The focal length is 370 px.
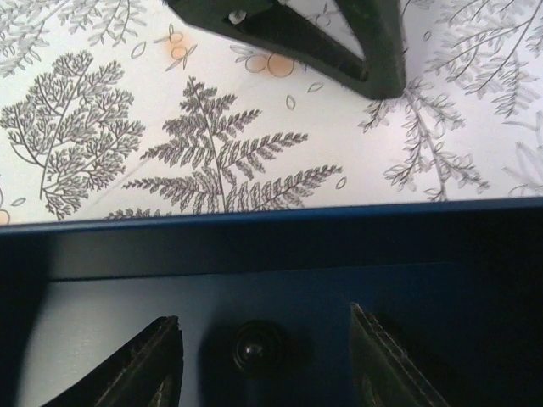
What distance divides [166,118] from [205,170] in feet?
0.093

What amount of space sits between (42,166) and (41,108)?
1.09 inches

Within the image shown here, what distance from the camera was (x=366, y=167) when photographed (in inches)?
5.16

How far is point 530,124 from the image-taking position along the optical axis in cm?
13.6

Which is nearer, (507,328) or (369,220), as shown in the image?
(369,220)

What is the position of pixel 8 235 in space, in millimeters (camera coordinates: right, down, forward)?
(-46, 6, 63)

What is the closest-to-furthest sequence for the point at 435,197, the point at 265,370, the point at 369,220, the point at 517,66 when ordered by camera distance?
the point at 369,220
the point at 265,370
the point at 435,197
the point at 517,66

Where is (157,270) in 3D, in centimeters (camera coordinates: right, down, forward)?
(-3.3, 1.9, 10.4)

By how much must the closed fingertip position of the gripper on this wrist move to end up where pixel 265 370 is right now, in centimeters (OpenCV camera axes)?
(-0.2, 1.1, 0.5)

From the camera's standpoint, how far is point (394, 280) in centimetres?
11.3

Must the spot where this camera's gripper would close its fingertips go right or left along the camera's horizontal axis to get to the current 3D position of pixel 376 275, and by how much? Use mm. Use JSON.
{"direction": "right", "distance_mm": 32}

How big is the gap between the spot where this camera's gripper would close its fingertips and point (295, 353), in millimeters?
15

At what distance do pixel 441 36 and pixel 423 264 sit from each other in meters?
0.100

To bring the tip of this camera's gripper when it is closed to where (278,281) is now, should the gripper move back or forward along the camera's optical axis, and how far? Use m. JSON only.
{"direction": "forward", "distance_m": 0.018}

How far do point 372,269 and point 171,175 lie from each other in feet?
0.251

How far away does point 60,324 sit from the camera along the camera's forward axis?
0.359ft

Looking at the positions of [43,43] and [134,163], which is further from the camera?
[43,43]

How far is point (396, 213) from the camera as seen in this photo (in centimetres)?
6.1

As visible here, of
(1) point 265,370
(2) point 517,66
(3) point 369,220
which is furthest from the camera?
(2) point 517,66

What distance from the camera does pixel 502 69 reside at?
146 millimetres

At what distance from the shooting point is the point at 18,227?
0.062 m

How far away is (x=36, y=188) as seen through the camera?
131 mm

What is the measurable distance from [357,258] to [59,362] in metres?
0.092

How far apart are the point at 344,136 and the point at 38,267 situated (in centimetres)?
10.6

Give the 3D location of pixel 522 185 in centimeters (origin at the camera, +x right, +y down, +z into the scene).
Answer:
(8.7, -0.6, 12.7)

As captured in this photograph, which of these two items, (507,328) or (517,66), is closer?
(507,328)

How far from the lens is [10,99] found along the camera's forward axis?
0.147m
